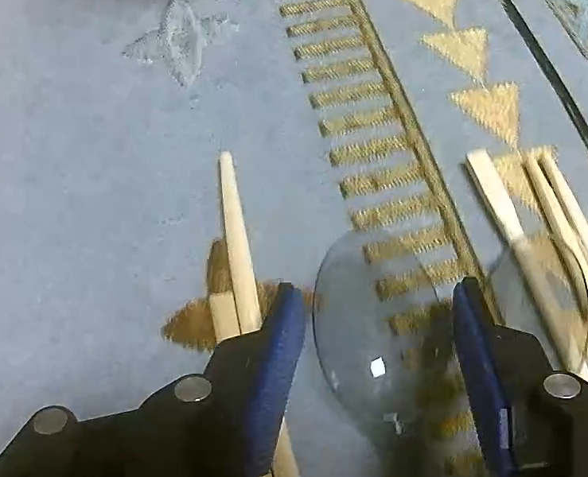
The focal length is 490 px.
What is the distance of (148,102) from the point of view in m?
0.156

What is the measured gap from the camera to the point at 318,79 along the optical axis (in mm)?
156

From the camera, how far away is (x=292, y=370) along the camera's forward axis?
0.109m

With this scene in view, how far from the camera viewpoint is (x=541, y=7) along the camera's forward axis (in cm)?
16.3

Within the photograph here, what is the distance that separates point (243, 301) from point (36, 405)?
0.243 ft

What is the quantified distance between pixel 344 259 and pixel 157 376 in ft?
0.205

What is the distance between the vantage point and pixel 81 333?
0.439 ft

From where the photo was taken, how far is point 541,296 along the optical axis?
0.422 feet

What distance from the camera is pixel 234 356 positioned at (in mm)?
98

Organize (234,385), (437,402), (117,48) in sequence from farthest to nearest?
(117,48) → (437,402) → (234,385)

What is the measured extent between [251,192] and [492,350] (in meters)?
0.084

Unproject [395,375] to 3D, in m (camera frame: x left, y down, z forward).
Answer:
(-0.026, 0.037, 0.126)

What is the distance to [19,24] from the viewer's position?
0.174 metres

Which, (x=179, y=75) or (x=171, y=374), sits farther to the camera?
(x=179, y=75)

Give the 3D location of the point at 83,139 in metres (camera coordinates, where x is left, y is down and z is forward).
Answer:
(0.073, -0.031, 0.153)

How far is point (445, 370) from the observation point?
0.410 feet

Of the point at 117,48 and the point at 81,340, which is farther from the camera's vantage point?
the point at 117,48

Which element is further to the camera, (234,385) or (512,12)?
(512,12)

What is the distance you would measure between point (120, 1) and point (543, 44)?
0.169 meters

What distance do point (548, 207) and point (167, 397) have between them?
0.119 metres

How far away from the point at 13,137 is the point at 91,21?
0.056 m

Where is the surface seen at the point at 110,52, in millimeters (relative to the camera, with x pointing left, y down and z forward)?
(70, -66, 164)

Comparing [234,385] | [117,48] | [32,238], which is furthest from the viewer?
[117,48]
